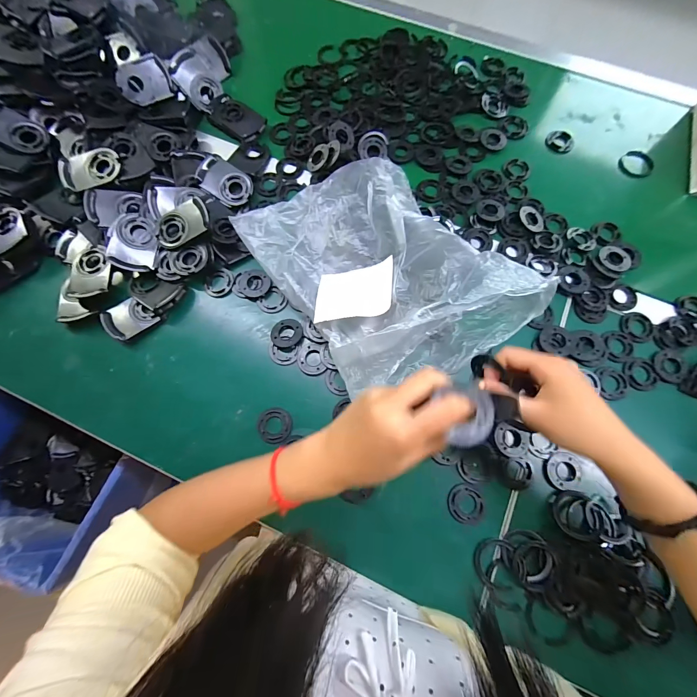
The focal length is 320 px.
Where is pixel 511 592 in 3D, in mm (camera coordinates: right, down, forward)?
(183, 275, 355)

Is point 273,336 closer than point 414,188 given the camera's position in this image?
Yes

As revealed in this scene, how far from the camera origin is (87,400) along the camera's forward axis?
0.425 meters

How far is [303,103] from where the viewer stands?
0.556m

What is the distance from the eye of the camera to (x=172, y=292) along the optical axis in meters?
0.449

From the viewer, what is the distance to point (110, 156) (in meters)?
0.458

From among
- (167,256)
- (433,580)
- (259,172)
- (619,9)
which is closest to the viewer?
(433,580)

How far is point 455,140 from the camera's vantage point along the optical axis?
530 millimetres

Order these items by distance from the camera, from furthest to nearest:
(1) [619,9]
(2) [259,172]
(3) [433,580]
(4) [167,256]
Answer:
(1) [619,9] > (2) [259,172] > (4) [167,256] > (3) [433,580]

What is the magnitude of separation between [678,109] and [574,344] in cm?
53.5

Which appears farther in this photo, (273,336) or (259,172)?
(259,172)

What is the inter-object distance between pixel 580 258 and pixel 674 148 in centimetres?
35.5

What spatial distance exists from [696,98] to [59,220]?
107.5 cm

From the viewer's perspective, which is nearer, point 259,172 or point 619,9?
point 259,172

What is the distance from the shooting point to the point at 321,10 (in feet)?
1.955

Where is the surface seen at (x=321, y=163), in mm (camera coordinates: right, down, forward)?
(-43, -293, 500)

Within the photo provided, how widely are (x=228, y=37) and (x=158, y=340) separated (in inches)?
22.64

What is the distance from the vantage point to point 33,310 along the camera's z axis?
1.460 feet

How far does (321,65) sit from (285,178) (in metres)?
0.254

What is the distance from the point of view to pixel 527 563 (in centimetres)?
36.2

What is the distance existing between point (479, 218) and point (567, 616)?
517 mm

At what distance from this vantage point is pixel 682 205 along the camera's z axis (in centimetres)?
57.6

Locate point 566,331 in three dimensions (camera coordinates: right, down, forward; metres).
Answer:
(0.298, -0.023, 0.431)
